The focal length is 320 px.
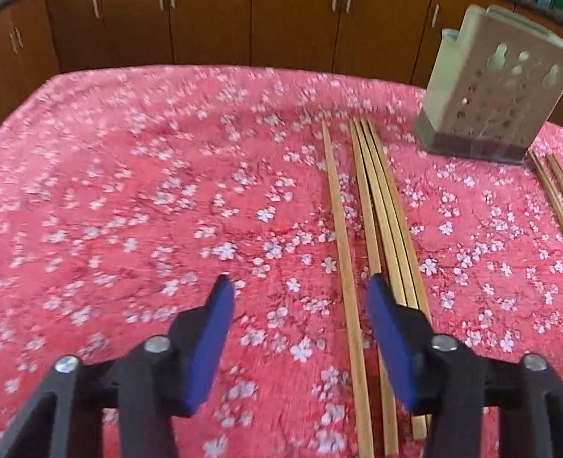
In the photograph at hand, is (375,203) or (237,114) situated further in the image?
(237,114)

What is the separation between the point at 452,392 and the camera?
0.06 metres

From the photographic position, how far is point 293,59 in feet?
4.25

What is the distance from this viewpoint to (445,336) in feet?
0.26

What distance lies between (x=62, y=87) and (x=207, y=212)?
0.32m

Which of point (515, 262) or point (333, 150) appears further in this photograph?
point (333, 150)

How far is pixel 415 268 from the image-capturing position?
0.613 ft

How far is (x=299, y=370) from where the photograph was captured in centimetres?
15.3

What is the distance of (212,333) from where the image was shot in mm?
92

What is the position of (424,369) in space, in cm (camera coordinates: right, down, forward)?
(3.6, 3.7, 7.2)

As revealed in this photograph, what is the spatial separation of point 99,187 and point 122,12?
4.754 ft

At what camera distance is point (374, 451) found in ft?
0.40

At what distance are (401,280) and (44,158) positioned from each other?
32.0 centimetres

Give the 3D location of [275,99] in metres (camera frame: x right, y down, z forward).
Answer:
(-0.007, -0.130, 0.307)

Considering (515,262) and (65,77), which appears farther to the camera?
(65,77)

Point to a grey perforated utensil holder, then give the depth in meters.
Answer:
(493, 103), 0.218 meters

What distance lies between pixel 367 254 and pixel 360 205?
0.04 m

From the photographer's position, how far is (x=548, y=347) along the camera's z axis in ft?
0.49
